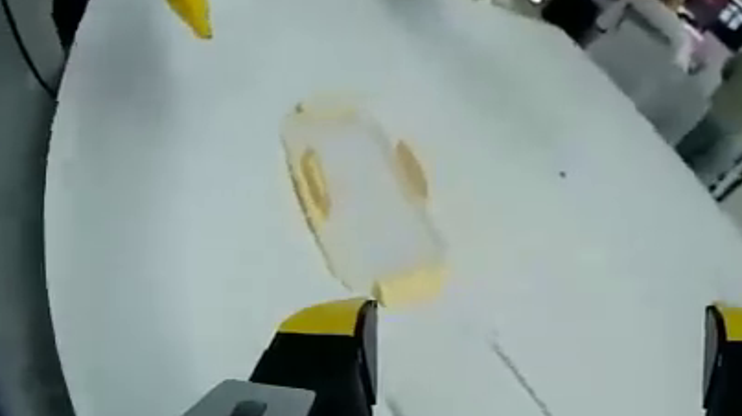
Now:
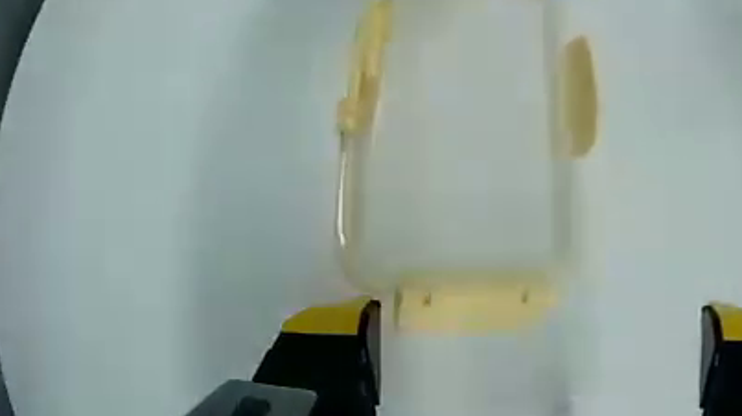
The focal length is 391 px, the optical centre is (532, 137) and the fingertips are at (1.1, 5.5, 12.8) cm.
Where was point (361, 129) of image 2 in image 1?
[323, 221]
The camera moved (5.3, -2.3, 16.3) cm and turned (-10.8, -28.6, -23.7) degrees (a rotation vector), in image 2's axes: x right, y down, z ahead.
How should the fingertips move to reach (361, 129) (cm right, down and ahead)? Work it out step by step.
Match in image 1: (323, 221)
Lens distortion: too large to triangulate
Depth ≈ 15.3 cm
Right of the camera ≈ -7.2 cm
Down from the camera ≈ -0.3 cm
Offset = (right, down, depth) - fingertips = (-7.2, -0.3, 15.3) - (1.1, 5.5, 12.8) = (-8.3, -5.8, 2.5) cm
Would the fingertips close on that exact spot? no
